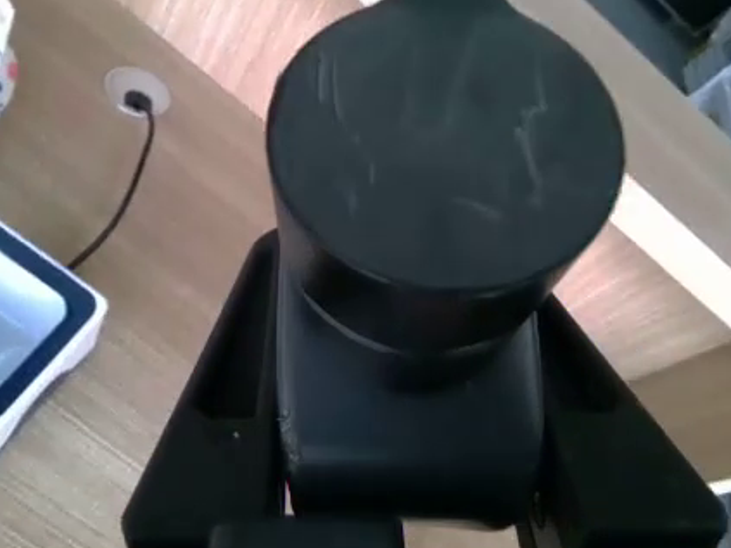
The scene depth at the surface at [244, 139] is 53 cm.
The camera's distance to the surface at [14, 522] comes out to 31 cm.
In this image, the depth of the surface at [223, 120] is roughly 52 cm.
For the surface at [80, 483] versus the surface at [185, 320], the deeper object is the surface at [185, 320].
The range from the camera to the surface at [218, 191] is 49 cm.
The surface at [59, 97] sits 44 cm from the camera.
